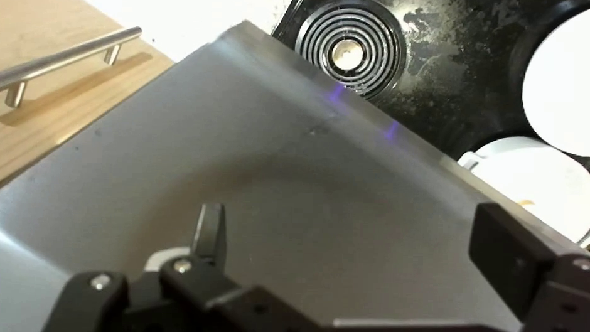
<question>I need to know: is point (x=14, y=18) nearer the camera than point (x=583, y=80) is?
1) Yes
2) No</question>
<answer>1)</answer>
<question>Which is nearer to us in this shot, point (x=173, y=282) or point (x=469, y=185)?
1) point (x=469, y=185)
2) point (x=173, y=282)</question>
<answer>2)</answer>
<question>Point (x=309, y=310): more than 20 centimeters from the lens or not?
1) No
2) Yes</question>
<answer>2)</answer>
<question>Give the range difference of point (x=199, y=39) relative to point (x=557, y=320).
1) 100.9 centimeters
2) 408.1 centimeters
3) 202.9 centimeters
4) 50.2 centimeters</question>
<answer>1)</answer>
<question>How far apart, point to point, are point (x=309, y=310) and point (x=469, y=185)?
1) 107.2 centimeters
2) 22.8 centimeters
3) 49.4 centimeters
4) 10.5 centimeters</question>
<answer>4)</answer>
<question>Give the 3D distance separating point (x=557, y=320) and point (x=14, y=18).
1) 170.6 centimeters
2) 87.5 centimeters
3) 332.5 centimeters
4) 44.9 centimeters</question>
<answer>4)</answer>
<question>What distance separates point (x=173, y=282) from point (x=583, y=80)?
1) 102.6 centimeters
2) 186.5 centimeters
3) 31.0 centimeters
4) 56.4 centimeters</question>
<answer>1)</answer>
